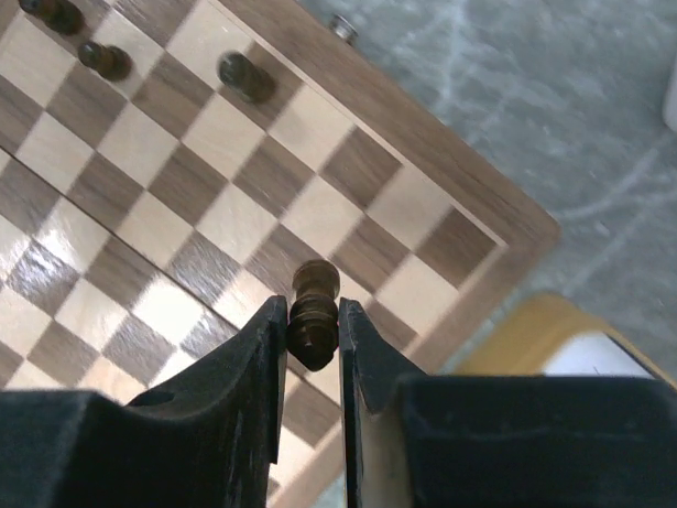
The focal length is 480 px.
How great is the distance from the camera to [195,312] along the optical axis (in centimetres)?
24.7

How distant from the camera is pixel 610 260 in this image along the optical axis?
0.262m

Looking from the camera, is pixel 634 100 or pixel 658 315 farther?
pixel 658 315

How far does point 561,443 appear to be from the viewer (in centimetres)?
3.2

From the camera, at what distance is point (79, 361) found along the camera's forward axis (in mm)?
255

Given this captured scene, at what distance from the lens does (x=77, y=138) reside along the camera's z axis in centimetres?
23.1

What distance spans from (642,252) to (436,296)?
12.0 cm

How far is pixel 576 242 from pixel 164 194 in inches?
8.62

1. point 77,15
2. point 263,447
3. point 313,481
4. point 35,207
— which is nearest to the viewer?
point 263,447

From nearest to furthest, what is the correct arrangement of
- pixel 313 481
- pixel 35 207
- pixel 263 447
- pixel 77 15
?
pixel 263 447 → pixel 77 15 → pixel 35 207 → pixel 313 481

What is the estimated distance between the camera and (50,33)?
0.222 metres

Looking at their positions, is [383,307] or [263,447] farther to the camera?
[383,307]

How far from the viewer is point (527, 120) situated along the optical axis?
9.80 inches

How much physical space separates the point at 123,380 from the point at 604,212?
0.275m

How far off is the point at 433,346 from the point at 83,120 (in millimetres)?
208

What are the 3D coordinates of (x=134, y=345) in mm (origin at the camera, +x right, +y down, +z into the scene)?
(-108, 48, 252)

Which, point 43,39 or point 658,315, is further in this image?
point 658,315

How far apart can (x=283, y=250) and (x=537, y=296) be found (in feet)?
0.464

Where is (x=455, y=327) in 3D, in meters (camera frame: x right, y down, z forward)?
(0.060, 0.038, 0.246)

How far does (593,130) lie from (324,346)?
7.84 inches

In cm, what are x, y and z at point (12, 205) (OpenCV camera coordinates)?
(-16.5, -2.5, 23.9)

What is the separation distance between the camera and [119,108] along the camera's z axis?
22.8 centimetres

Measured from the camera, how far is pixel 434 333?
24.7 centimetres
